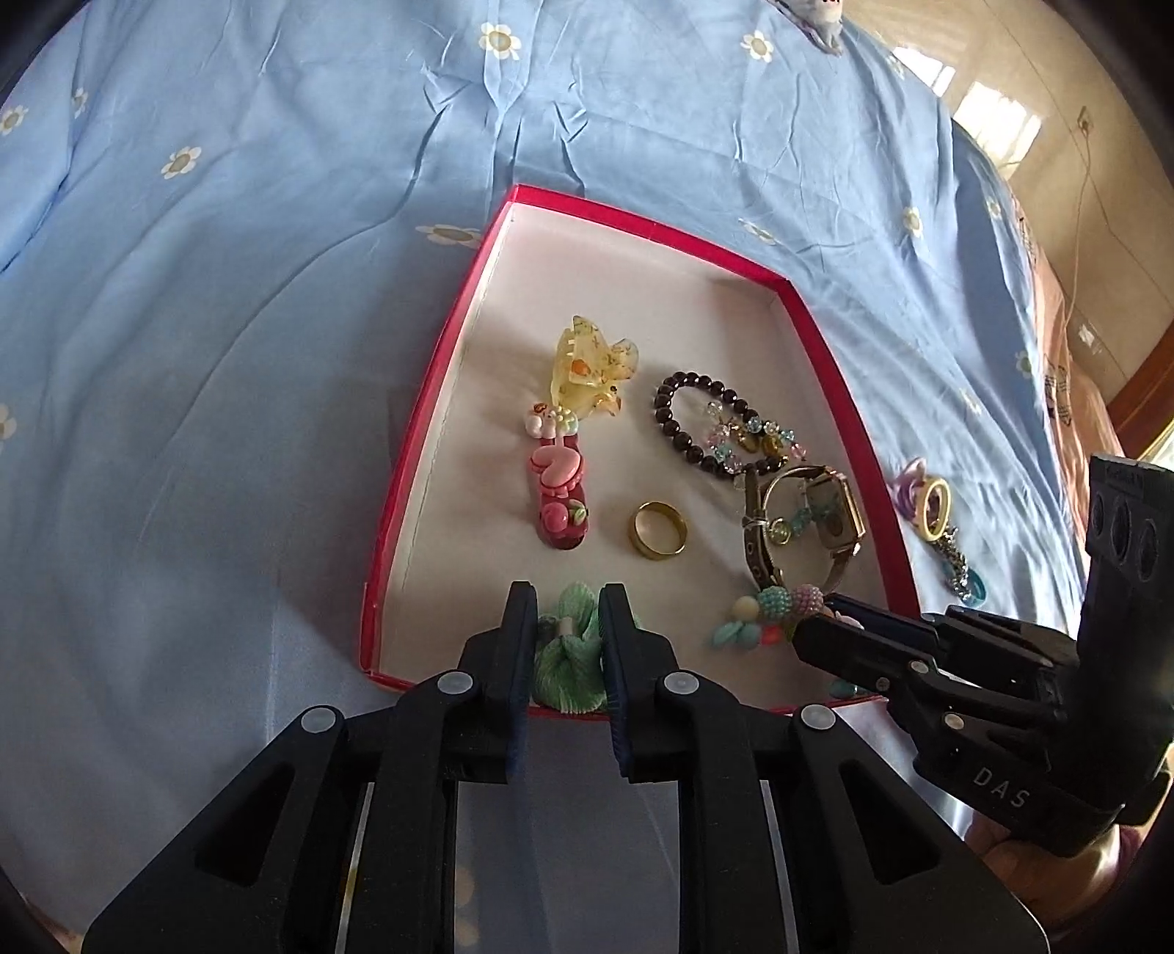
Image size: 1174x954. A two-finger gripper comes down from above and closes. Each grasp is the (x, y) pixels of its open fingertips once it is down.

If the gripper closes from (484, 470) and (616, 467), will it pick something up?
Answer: Yes

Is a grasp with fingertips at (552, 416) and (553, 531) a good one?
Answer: No

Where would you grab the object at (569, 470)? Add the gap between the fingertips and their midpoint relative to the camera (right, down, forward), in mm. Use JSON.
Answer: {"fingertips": [[485, 463], [624, 538]], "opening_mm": 56, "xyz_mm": [-4, 6, 158]}

